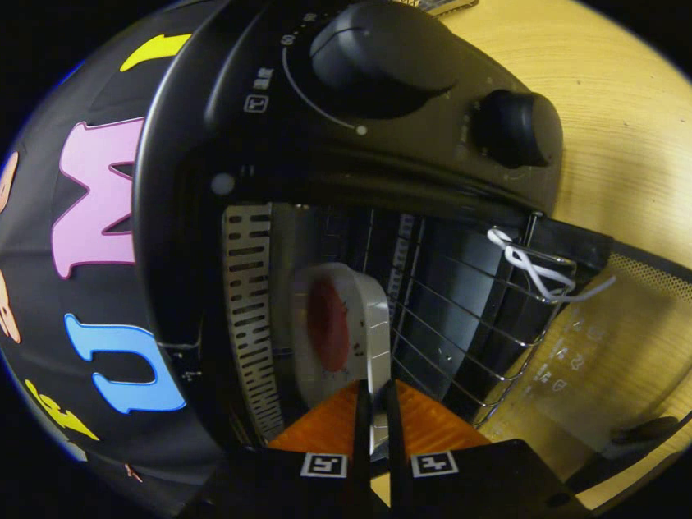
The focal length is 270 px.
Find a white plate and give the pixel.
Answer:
(362,311)

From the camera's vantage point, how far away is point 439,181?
0.077m

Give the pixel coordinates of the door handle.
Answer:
(640, 434)

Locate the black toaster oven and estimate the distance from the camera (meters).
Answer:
[243, 132], 0.050 meters

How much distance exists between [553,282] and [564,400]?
0.120 metres

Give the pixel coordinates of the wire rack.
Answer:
[464,329]

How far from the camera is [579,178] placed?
11.4 centimetres

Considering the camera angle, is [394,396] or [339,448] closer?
[339,448]

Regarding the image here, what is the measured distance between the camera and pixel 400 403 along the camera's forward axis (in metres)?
0.105

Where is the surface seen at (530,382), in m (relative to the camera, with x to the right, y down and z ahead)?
(0.133, 0.103, 0.143)

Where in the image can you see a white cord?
[533, 267]

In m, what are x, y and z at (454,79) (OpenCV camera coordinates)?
(0.024, -0.052, 0.048)

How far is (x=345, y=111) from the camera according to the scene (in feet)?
0.180

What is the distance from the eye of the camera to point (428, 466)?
51 millimetres

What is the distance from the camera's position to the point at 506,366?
131 mm

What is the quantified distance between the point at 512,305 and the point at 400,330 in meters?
0.128

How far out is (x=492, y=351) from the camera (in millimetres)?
142

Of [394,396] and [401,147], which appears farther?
[394,396]

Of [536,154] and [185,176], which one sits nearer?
[185,176]

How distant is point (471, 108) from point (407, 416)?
0.453 ft

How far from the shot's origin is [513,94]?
0.219 feet

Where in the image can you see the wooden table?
(653, 132)

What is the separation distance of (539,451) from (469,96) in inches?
10.74
